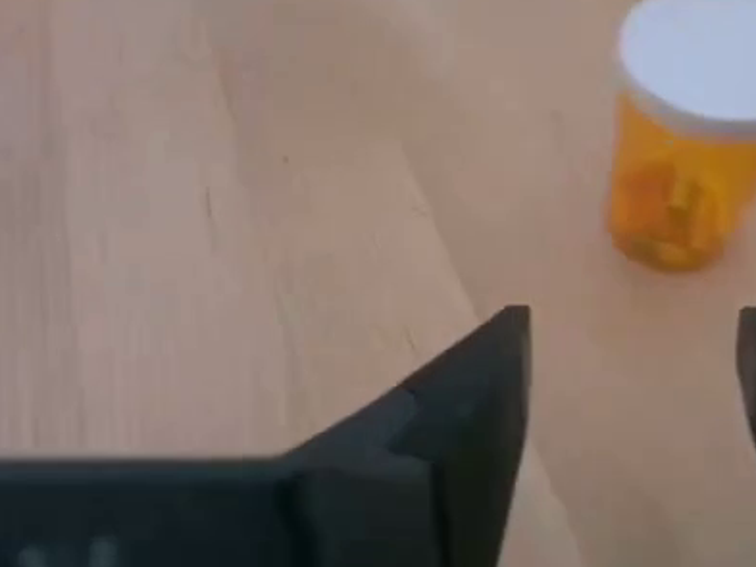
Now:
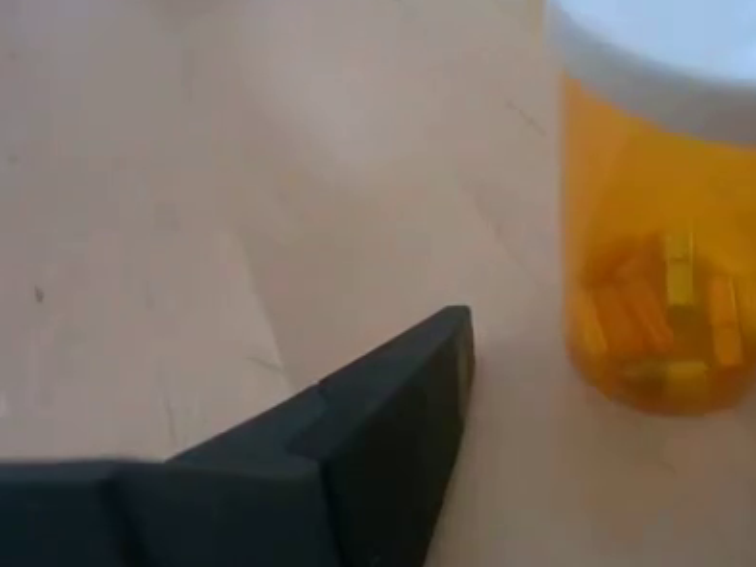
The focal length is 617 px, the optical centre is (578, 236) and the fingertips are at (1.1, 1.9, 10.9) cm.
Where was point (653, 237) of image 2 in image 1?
[669, 164]
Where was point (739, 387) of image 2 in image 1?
[706, 261]
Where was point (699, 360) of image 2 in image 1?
[679, 245]
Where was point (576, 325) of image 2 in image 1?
[613, 209]
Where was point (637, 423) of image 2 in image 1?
[642, 274]
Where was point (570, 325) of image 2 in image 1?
[610, 208]
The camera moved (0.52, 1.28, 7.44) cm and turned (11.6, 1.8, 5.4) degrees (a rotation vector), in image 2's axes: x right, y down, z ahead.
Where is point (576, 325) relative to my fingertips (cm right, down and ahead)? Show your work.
Match in image 1: (613, 209)
Lens distortion: small, but the point shifts too little to triangulate reliably
Depth by eye ≈ 10.2 cm
Right of the camera = (x - centre x) × depth / focal length = (576 - 578) × 10.2 / 617 = 0.0 cm
Down from the camera = (y - centre y) × depth / focal length = (325 - 236) × 10.2 / 617 = 1.5 cm
From the fingertips = (right, down, depth) - fingertips = (0.0, 1.5, 10.2) - (1.1, 1.9, 10.9) = (-1.1, -0.4, -0.7) cm
Is that point where the fingertips would close? yes
